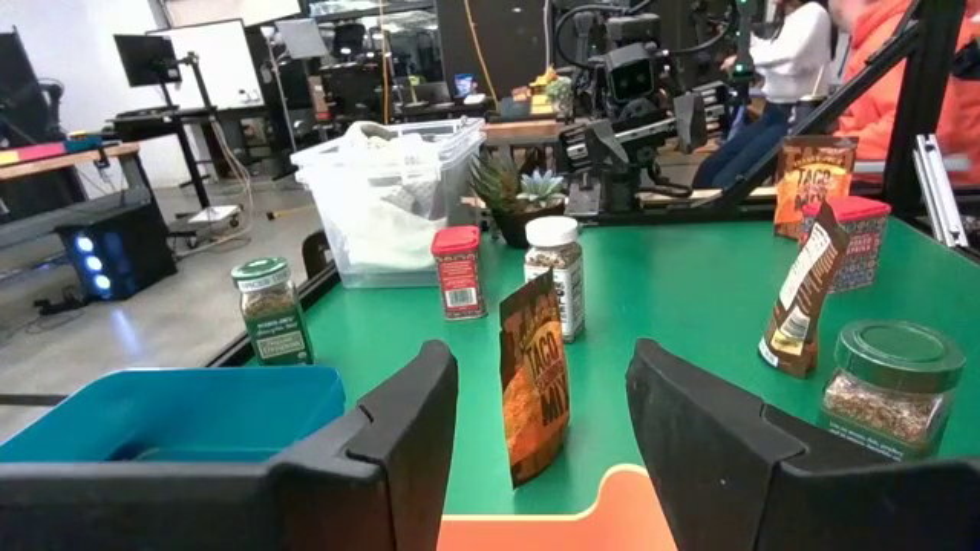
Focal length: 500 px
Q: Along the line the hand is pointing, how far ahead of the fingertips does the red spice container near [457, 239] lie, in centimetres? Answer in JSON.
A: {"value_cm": 40.7}
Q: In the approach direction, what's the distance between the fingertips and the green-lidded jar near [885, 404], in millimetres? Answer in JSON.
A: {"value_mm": 100}
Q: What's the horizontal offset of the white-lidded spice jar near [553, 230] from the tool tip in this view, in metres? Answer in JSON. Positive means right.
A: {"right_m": 0.039}
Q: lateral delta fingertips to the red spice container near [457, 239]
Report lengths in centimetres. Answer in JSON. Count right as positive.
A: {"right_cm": -5.1}
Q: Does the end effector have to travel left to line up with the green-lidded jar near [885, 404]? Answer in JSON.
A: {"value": false}
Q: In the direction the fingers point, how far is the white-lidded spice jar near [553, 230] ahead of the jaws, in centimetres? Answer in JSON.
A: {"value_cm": 31.6}
